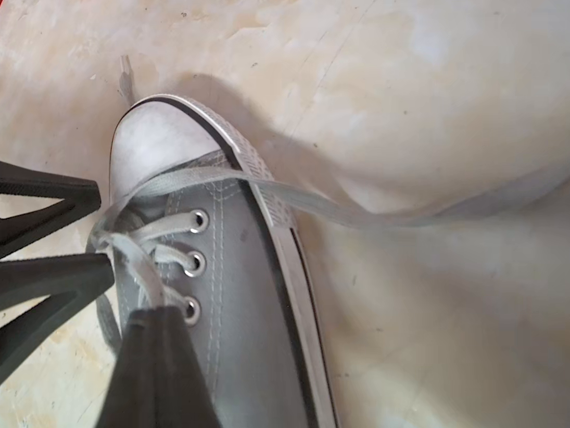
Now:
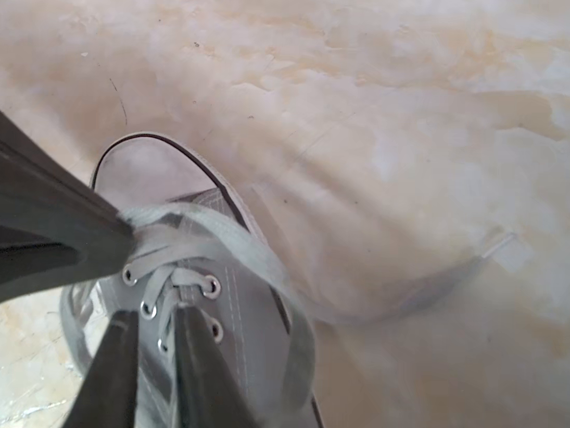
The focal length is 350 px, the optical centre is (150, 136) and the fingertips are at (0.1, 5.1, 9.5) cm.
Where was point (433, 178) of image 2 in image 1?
[513, 32]
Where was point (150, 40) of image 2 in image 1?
[142, 33]
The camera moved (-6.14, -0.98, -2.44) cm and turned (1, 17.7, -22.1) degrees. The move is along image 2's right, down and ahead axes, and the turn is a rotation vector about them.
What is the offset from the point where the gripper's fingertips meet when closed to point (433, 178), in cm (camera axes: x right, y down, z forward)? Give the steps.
In image 1: (513, 32)
Lens distortion: small
Corrected for the turn = (513, 32) rotated by (-1, -17.7, 22.1) degrees = (348, 155)
Disparity in x = 348 - 433 = -85 px
Pixels from centre = 348 - 150 = 198 px
Depth = (focal length · move right - pixels from centre · move ahead) / disparity = (350 · (-6.14) - 198 · (-2.44)) / (-85) = (-2149 - (-483.12)) / (-85) = -1665.88 / (-85) = 19.6 cm
Right of the camera ≈ 15.9 cm
Down from the camera ≈ 2.2 cm
Offset = (right, down, depth) - fingertips = (15.9, 2.2, 19.6) - (0.1, 5.1, 9.5) = (15.8, -2.9, 10.1) cm
Between the fingers? no
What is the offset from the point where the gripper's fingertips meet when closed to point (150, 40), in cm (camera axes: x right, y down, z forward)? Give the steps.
In image 1: (142, 33)
Lens distortion: small
Corrected for the turn = (142, 33) rotated by (-1, -17.7, 22.1) degrees = (73, 19)
Disparity in x = 73 - 150 = -77 px
Pixels from centre = 73 - 150 = -77 px
Depth = (focal length · move right - pixels from centre · move ahead) / disparity = (350 · (-6.14) - (-77) · (-2.44)) / (-77) = (-2149 - 187.88) / (-77) = -2336.88 / (-77) = 30.3 cm
Right of the camera ≈ 0.0 cm
Down from the camera ≈ -7.7 cm
Offset = (right, down, depth) - fingertips = (0.0, -7.7, 30.3) - (0.1, 5.1, 9.5) = (-0.1, -12.8, 20.8) cm
Between the fingers? no
